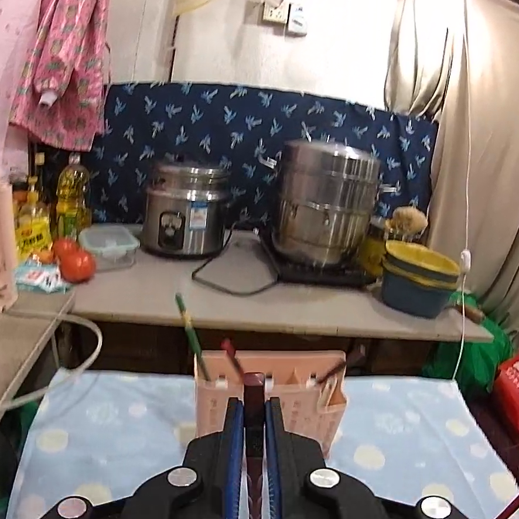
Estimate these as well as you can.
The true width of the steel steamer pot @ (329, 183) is 25.3 centimetres.
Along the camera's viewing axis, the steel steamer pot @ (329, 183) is 82.2 centimetres out.
